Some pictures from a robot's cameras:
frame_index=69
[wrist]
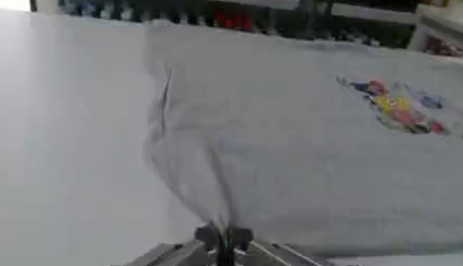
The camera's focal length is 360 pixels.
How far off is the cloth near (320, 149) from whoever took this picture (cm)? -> 33.7
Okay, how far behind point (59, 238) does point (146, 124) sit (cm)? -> 12.4
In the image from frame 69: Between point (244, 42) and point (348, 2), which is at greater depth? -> point (348, 2)
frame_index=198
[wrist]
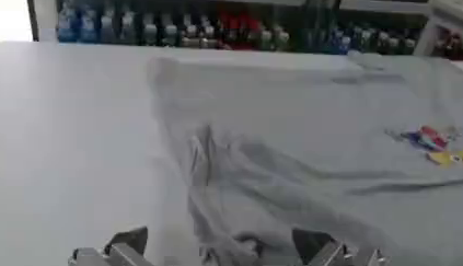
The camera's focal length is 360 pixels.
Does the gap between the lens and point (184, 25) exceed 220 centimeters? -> Nope
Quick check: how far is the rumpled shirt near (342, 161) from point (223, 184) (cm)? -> 13.0
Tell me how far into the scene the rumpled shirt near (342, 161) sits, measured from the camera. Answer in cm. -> 36.7
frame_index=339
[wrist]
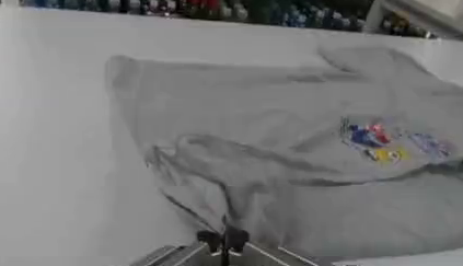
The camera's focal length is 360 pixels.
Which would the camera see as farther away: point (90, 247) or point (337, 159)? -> point (337, 159)
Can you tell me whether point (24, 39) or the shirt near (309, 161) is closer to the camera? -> shirt near (309, 161)
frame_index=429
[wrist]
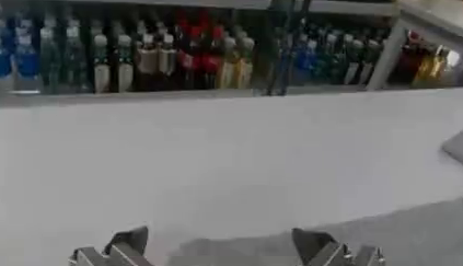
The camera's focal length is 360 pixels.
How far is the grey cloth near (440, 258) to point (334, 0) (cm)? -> 115.2
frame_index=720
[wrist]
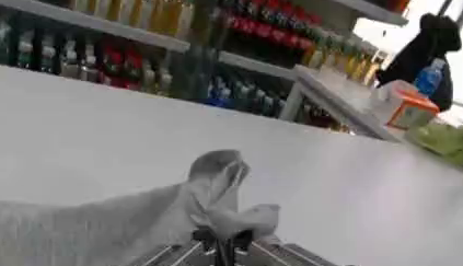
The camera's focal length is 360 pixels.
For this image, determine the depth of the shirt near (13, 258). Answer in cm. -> 22.8
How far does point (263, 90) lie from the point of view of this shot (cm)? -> 169.2
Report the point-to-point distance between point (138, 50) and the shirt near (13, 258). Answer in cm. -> 125.9
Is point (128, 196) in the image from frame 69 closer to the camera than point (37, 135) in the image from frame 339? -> Yep
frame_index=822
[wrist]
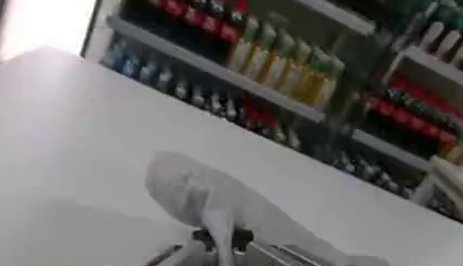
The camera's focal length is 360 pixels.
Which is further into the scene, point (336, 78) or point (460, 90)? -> point (460, 90)
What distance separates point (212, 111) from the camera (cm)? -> 140.3
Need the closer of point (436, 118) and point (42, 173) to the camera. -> point (42, 173)
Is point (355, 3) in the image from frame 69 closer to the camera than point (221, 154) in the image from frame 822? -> Nope
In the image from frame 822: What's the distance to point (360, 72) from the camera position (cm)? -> 135.7
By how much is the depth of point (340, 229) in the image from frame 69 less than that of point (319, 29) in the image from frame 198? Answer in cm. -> 105.5
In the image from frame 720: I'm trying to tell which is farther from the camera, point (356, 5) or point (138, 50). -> point (356, 5)
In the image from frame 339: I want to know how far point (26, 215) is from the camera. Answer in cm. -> 25.2
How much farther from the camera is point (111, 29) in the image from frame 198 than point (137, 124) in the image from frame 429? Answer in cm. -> 83.8
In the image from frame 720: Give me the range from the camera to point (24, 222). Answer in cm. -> 25.1
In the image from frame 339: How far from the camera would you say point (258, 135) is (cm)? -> 39.3
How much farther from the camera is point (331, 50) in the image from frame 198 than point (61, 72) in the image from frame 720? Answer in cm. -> 27.8
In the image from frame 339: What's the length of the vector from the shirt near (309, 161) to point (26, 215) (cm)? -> 25.8
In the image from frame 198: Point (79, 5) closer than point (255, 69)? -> Nope
